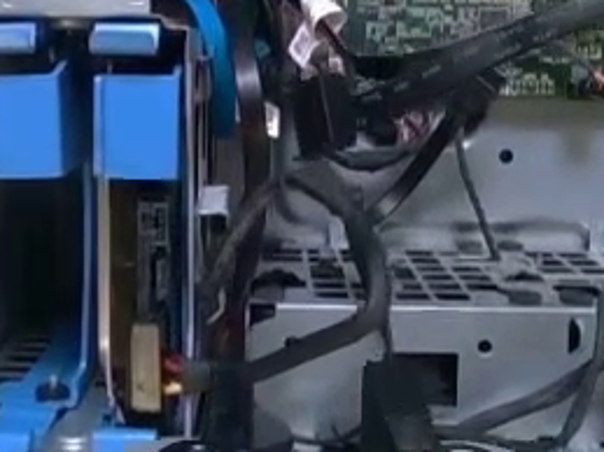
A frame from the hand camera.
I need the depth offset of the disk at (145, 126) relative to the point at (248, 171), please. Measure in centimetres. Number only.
-4.0
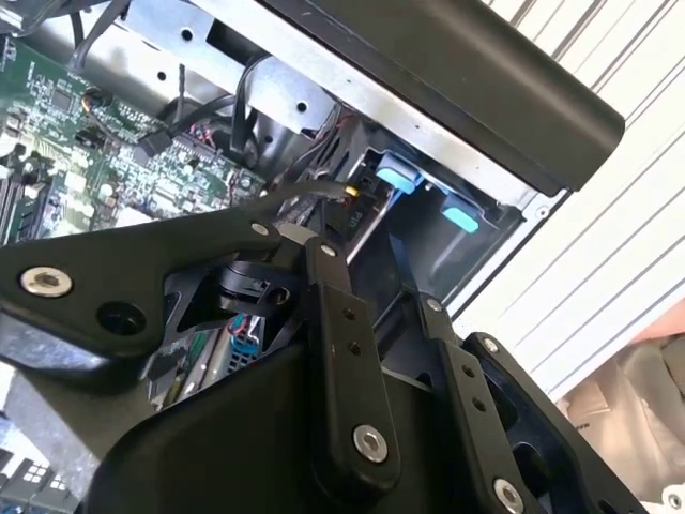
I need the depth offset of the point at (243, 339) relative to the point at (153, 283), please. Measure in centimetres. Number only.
20.1
